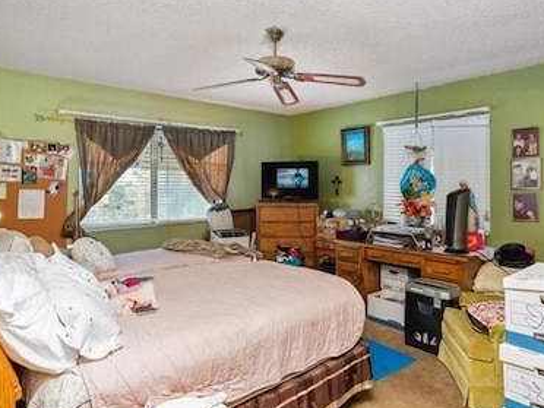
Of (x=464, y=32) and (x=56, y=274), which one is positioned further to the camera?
(x=464, y=32)

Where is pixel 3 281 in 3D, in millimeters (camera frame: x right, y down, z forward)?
(-1047, 297, 1541)

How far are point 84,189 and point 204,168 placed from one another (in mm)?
1434

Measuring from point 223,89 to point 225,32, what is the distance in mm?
1661

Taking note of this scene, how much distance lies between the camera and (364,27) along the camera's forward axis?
2.56 meters

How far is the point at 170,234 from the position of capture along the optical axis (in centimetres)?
471

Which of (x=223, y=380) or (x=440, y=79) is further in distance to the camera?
(x=440, y=79)

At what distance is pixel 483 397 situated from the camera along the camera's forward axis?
264 centimetres

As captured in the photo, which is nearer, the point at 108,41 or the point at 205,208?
the point at 108,41

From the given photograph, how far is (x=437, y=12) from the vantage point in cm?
236

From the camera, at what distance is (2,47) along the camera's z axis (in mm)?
2901

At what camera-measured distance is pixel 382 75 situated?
12.3ft

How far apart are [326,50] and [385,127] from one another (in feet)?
6.33

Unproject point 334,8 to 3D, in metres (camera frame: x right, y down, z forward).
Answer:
(0.36, -1.15, 2.27)

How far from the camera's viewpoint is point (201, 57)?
314cm

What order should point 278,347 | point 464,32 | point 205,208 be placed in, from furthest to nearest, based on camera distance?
point 205,208
point 464,32
point 278,347

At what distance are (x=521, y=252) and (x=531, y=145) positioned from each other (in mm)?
949

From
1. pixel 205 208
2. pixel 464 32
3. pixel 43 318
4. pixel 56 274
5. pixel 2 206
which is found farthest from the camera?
pixel 205 208

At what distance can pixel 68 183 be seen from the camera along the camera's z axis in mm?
3885

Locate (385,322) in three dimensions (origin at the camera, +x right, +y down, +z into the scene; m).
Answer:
(1.13, 1.17, 4.13)

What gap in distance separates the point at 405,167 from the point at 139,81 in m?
3.00

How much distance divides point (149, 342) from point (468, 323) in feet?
7.47

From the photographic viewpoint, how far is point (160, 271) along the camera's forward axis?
326 cm
